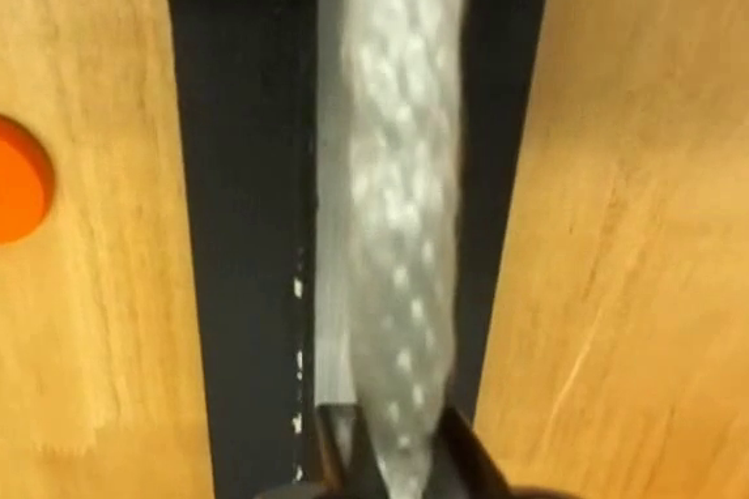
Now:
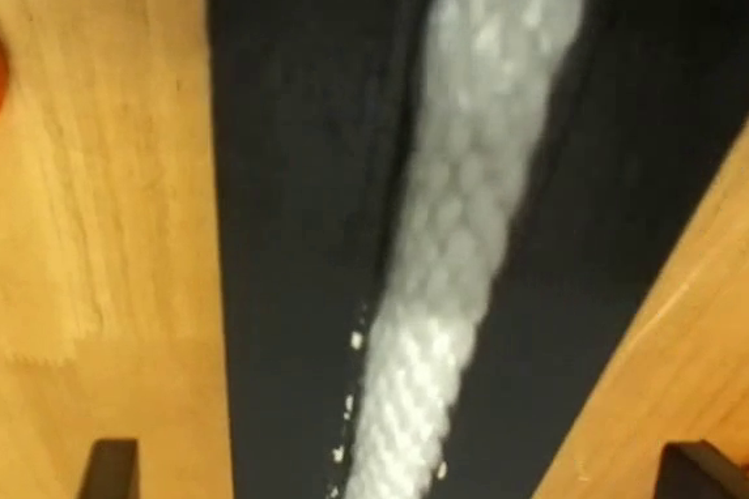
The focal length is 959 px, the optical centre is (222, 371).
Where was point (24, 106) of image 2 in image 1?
[65, 209]
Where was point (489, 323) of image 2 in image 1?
moved
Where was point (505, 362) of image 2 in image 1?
moved
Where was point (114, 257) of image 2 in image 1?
[130, 344]
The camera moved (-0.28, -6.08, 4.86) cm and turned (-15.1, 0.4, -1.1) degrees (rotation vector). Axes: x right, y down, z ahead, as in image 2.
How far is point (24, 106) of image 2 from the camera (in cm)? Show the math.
Same point in image 1: (65, 209)
Lens distortion: small
Corrected for the turn = (65, 209) rotated by (15.1, -0.4, 1.1) degrees = (50, -74)
Shift in y = -74 - 106 = -180 px
Pixels from centre = -74 - 371 = -445 px
Depth = (focal length * move down - pixels from centre * move ahead) / shift = (959 * (-6.08) - (-445) * 4.86) / (-180) = (-5830.72 - (-2162.7)) / (-180) = -3668.02 / (-180) = 20.4 cm
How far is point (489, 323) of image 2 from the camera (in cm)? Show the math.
Same point in image 1: it moved, so can't triangulate
Depth: about 15.6 cm
